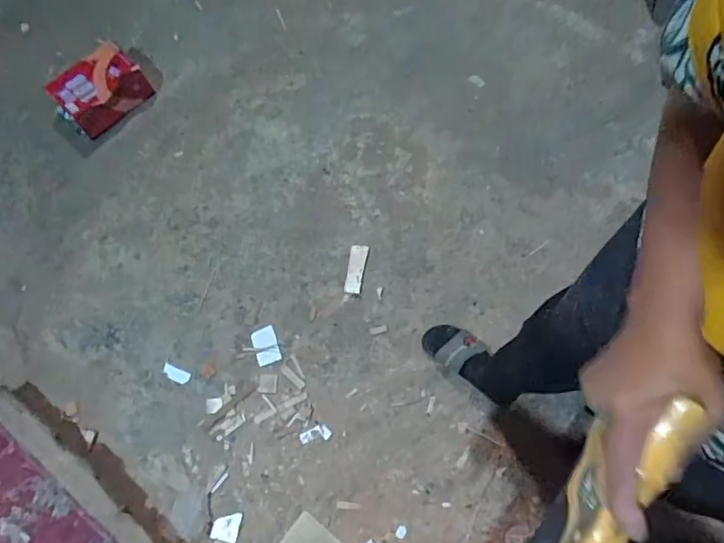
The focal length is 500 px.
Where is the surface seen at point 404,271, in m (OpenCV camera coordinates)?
(0.105, 0.001, 1.266)

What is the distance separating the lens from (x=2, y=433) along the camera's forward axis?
1057 mm

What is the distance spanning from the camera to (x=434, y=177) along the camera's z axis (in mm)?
1351

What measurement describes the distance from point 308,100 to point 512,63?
0.63 meters

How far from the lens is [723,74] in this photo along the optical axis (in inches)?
12.45

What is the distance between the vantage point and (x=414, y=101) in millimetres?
1445

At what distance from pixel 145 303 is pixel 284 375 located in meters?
0.40

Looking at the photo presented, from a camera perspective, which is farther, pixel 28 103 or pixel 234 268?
pixel 28 103

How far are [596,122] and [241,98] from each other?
39.01 inches

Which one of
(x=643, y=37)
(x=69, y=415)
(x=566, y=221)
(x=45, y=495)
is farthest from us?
(x=643, y=37)

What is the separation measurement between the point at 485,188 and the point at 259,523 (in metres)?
0.98

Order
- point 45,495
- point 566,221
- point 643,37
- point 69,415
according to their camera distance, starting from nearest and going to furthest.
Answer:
1. point 45,495
2. point 69,415
3. point 566,221
4. point 643,37

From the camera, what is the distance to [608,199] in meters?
1.31

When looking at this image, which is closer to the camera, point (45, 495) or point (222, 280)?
point (45, 495)

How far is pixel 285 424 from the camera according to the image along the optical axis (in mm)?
1161

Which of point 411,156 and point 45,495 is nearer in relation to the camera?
point 45,495

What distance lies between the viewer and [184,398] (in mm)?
1190

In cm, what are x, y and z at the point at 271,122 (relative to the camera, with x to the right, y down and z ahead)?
(-25.3, -41.3, 139.9)

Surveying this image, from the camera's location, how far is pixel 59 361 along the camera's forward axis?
121.7cm

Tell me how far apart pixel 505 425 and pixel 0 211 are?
4.511ft

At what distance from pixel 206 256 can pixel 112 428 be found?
459 mm

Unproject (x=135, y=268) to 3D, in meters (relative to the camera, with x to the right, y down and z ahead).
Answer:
(-0.580, -0.007, 1.280)

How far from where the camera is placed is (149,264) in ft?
4.21
